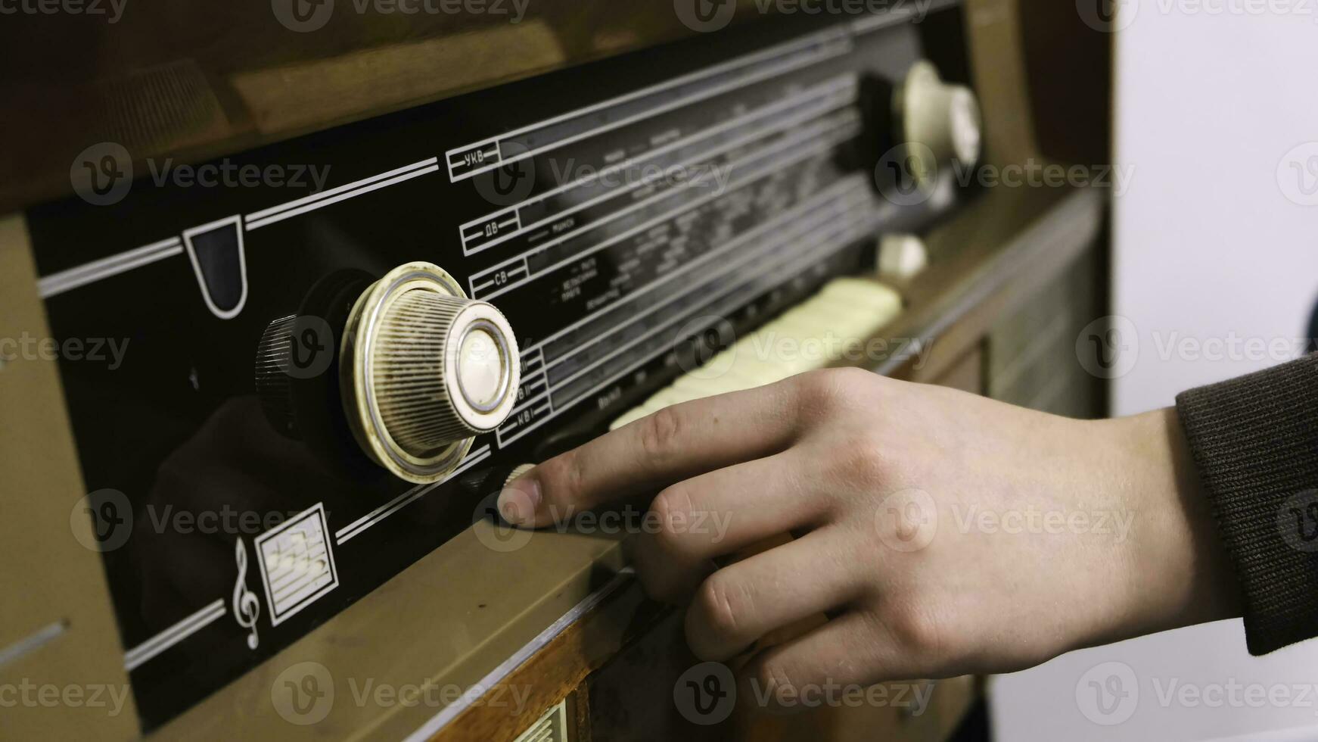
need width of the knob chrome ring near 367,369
~48 millimetres

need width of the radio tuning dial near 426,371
~53 millimetres

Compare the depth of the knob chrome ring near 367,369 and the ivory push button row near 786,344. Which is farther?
The ivory push button row

